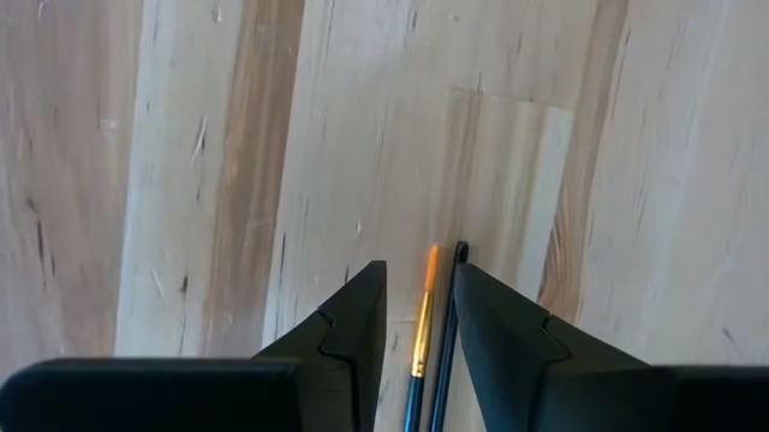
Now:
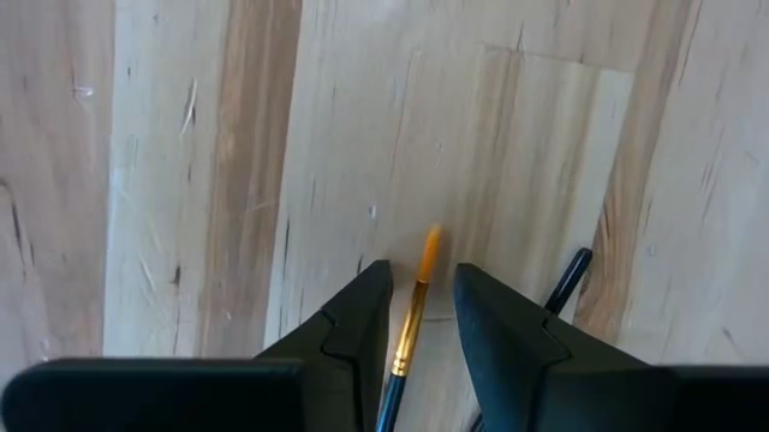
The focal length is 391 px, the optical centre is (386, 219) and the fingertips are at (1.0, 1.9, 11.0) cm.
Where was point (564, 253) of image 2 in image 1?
[523, 261]
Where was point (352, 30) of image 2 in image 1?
[340, 74]
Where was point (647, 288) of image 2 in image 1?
[593, 290]
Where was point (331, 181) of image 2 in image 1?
[321, 201]
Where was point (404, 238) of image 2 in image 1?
[386, 249]
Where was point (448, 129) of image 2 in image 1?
[421, 156]
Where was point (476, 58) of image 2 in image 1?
[443, 98]
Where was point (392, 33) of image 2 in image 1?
[372, 75]
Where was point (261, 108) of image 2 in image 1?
[261, 139]
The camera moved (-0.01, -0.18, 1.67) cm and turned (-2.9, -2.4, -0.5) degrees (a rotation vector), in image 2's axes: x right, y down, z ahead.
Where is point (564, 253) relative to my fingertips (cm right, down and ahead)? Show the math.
Match in image 1: (523, 261)
Lens distortion: small
Without the rotation = (523, 261) rotated by (2.9, 2.4, 0.5) degrees = (541, 243)
Parallax in x = 541 - 564 = -23 px
Pixels from centre = 541 - 386 = 155 px
Depth = (focal length · move right - pixels from centre · move ahead) / parallax = (391 · (-0.01) - 155 · 1.67) / (-23) = (-3.91 - 258.85) / (-23) = -262.76 / (-23) = 11.4 cm
Right of the camera = (x - centre x) · depth / focal length = (564 - 386) · 11.4 / 391 = 5.2 cm
Down from the camera = (y - centre y) · depth / focal length = (253 - 219) · 11.4 / 391 = 1.0 cm
From the fingertips = (right, down, depth) - fingertips = (5.2, 1.0, 11.4) - (1.0, 1.9, 11.0) = (4.2, -0.9, 0.4) cm
Is that point where the fingertips would close? maybe
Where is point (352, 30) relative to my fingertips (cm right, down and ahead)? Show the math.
Match in image 1: (340, 74)
Lens distortion: small
Without the rotation = (340, 74) rotated by (2.9, 2.4, 0.5) degrees = (357, 51)
Parallax in y = 51 - 30 = 21 px
Pixels from centre = 51 - 219 = -168 px
Depth = (focal length · move down - pixels from centre · move ahead) / parallax = (391 · (-0.18) - (-168) · 1.67) / 21 = (-70.38 - (-280.56)) / 21 = 210.18 / 21 = 10.0 cm
Right of the camera = (x - centre x) · depth / focal length = (352 - 386) · 10.0 / 391 = -0.9 cm
Down from the camera = (y - centre y) · depth / focal length = (30 - 219) · 10.0 / 391 = -4.8 cm
From the fingertips = (right, down, depth) - fingertips = (-0.9, -4.8, 10.0) - (1.0, 1.9, 11.0) = (-1.9, -6.7, -1.0) cm
Is that point where the fingertips would close? no
